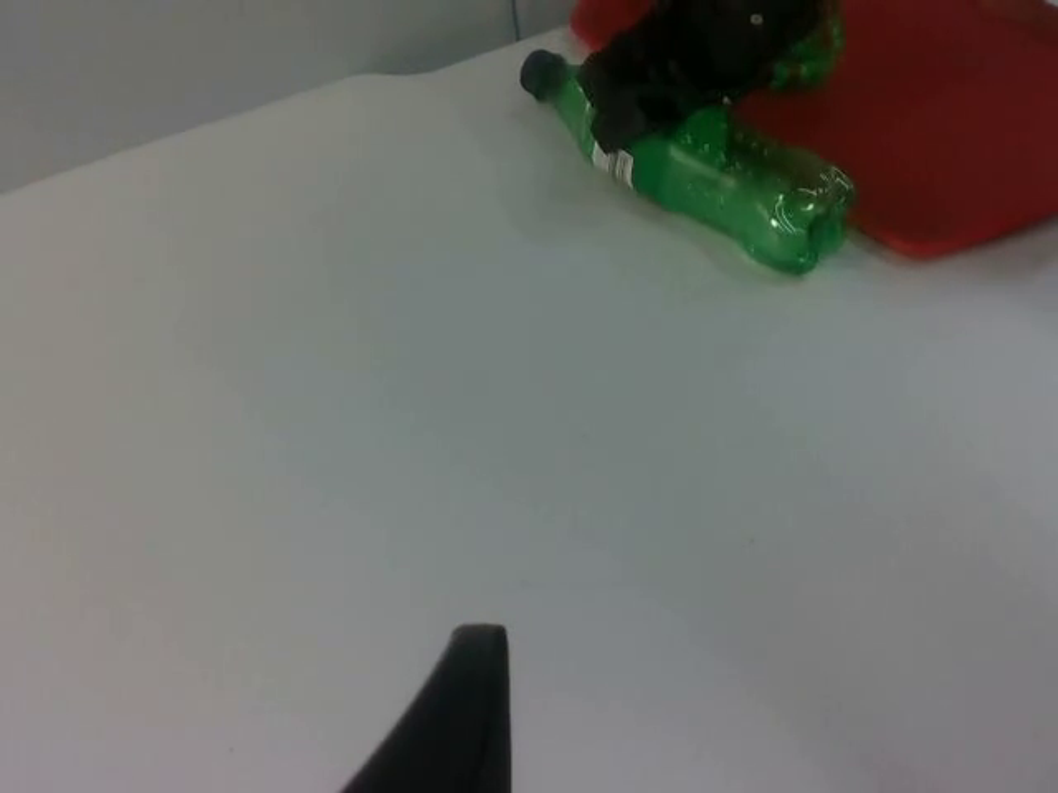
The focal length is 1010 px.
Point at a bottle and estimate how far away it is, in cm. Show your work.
Pixel: (772, 197)
Opposite edges: (656, 201), (708, 107)
Size in the image = sqrt((708 - 656)^2 + (201 - 107)^2) = 107 px
Physical size ≈ 6.1 cm
Depth = focal length * physical size / size in the image = 1010 * 6.1 / 107 = 57.6 cm
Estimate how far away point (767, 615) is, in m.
0.433
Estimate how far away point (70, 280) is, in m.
0.618
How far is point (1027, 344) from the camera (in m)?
0.519
